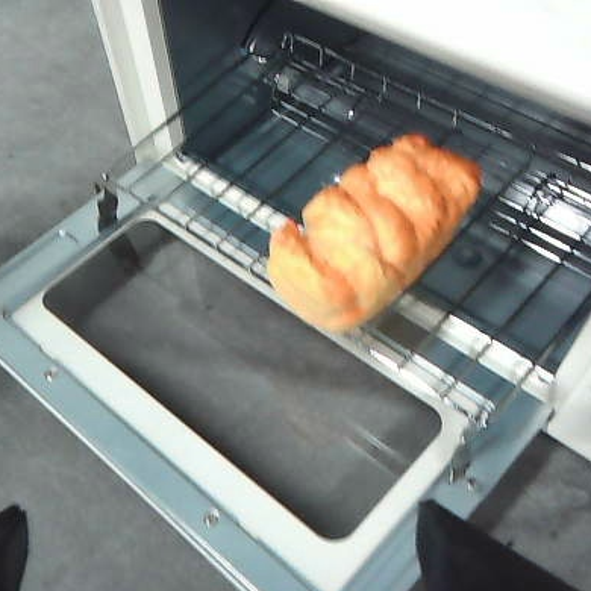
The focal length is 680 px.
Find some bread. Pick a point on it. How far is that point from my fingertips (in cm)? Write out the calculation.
Where the fingertips would meet: at (226, 525), depth ≈ 12.3 cm
Bread: at (379, 226), depth ≈ 30.0 cm
Forward = object depth - fingertip depth = 30.0 - 12.3 = 17.7 cm
Right of the fingertips ≈ 6.8 cm
Down from the fingertips ≈ -8.9 cm
Straight-line distance = sqrt(forward^2 + right^2 + down^2) = sqrt(17.7^2 + 6.8^2 + (-8.9)^2) = 20.9 cm
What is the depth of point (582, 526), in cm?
33.6
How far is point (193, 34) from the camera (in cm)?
38.7
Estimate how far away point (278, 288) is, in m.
0.315
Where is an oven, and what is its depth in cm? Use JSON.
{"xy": [288, 443], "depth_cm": 37.6}
